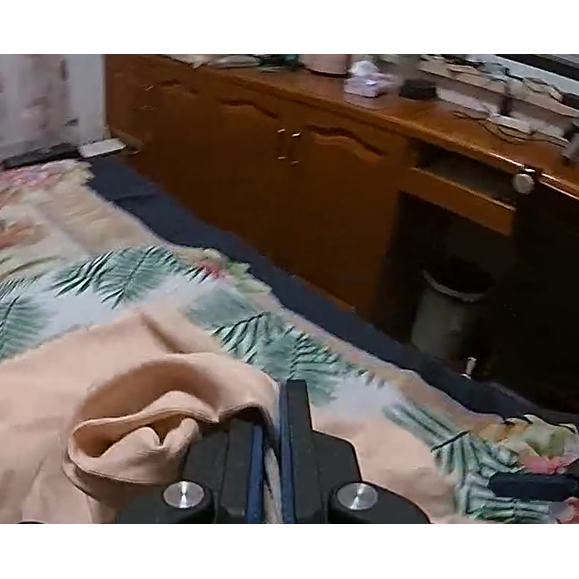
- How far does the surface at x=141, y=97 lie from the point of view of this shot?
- Roughly 1.86 m.
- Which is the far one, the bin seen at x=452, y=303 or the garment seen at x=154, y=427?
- The bin.
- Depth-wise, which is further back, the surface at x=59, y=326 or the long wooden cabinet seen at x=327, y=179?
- The long wooden cabinet seen at x=327, y=179.
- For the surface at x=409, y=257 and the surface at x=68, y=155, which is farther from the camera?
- The surface at x=68, y=155.
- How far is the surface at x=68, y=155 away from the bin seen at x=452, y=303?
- Roughly 1.54 m.
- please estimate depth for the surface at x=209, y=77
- Roughly 1.60 m.
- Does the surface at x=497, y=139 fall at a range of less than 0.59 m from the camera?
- No.
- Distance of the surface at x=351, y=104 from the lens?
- Roughly 1.32 m.
